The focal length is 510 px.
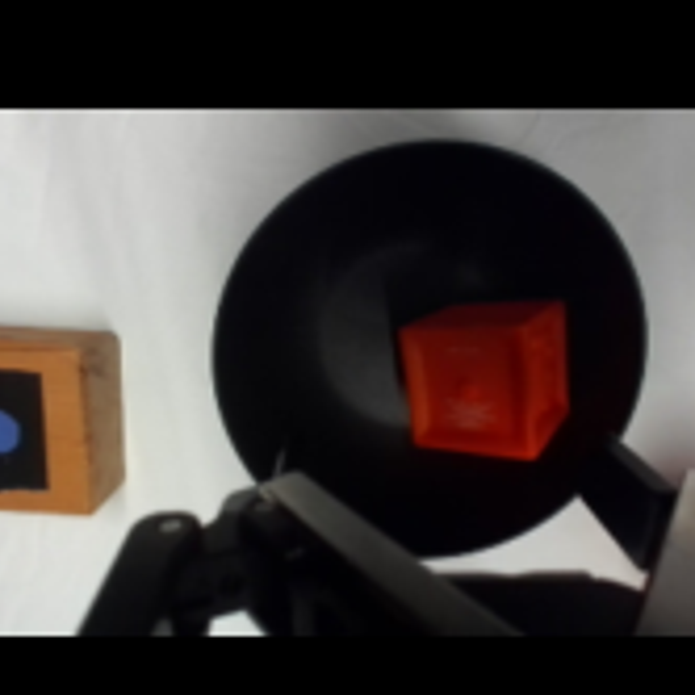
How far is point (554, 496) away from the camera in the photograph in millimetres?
221

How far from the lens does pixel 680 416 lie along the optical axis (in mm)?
276

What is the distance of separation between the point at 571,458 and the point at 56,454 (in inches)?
9.52

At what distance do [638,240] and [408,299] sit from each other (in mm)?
119

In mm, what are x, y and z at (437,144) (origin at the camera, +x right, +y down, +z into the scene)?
(34, -78, 200)

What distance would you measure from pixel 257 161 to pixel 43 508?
20.2 cm

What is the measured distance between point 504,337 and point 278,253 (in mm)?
102

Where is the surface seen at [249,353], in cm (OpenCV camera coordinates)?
(-4.5, 0.3, 23.1)

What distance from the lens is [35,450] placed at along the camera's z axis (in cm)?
24.1

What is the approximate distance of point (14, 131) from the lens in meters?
0.251

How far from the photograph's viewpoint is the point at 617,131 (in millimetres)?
251

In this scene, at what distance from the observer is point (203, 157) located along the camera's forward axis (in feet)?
0.830

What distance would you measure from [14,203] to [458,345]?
0.229 m

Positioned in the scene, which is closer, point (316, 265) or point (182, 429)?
point (316, 265)

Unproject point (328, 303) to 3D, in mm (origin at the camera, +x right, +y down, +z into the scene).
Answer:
(-10, -22, 262)

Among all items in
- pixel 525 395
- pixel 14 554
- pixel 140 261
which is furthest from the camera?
pixel 14 554

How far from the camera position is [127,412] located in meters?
0.277

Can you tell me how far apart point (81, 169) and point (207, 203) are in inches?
2.47

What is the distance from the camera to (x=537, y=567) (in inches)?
11.63

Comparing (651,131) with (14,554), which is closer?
(651,131)

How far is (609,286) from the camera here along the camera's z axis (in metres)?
0.214

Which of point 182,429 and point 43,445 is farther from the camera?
point 182,429

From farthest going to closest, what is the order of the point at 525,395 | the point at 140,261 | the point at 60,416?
the point at 140,261 > the point at 60,416 > the point at 525,395
